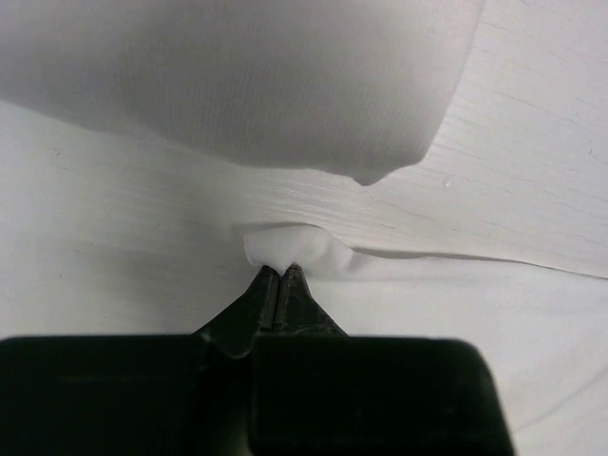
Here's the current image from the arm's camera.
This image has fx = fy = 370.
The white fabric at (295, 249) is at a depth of 14.8 cm.
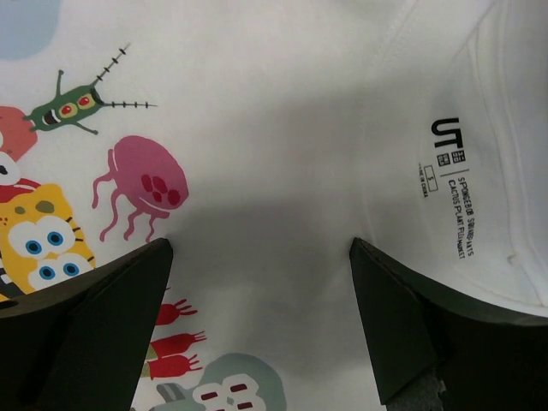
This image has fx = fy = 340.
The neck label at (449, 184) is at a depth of 14.3 cm.
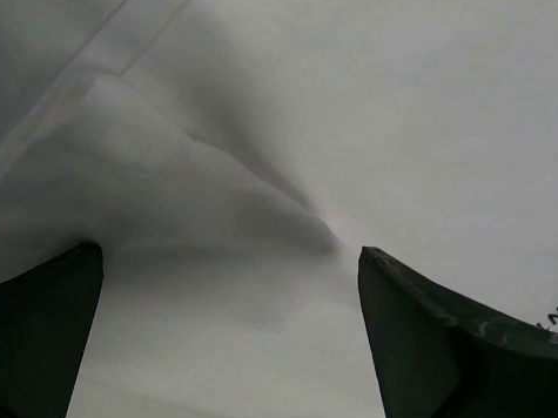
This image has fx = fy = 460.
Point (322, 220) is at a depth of 17.4 cm.
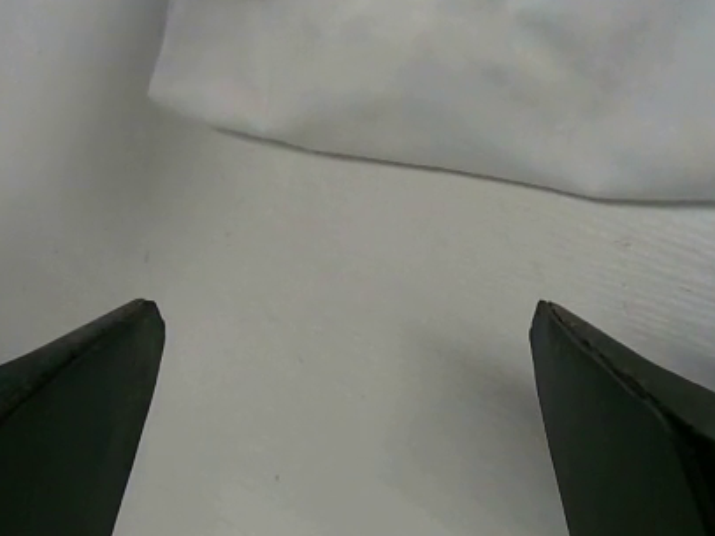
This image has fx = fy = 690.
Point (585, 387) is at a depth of 11.2 cm.
